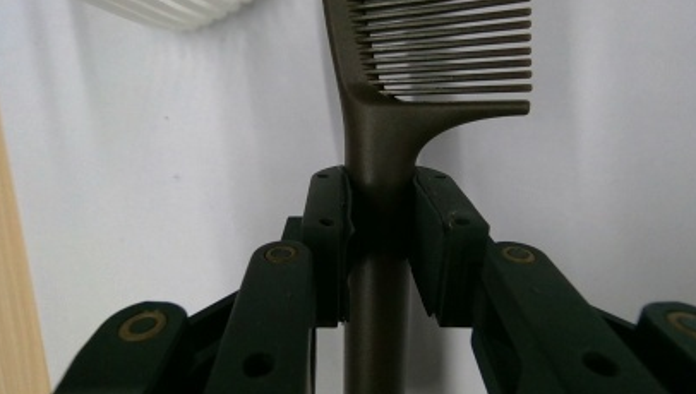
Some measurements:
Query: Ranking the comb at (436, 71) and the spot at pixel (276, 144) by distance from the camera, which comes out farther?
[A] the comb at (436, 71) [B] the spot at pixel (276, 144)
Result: [B]
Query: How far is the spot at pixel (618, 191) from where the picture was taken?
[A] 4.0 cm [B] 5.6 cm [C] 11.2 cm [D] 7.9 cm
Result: [C]
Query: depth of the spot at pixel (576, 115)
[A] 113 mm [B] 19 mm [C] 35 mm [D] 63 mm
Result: [A]
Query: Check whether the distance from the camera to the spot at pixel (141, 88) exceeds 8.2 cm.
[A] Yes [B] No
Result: [A]
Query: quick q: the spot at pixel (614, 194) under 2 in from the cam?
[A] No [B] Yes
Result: [A]
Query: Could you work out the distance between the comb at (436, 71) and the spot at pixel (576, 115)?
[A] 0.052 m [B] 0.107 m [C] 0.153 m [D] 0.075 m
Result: [A]
